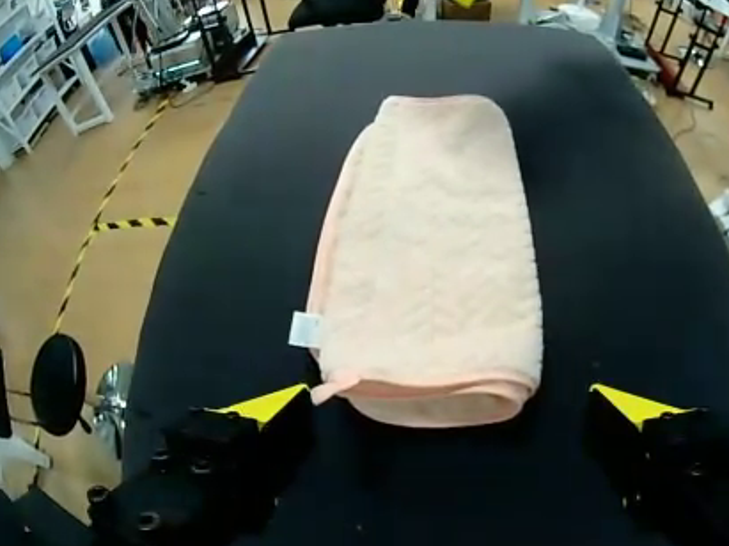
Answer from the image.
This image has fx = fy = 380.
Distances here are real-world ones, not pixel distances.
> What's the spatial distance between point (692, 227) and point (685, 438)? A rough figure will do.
Roughly 0.42 m.
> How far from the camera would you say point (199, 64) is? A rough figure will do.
About 1.80 m from the camera.
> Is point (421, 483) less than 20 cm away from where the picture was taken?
no
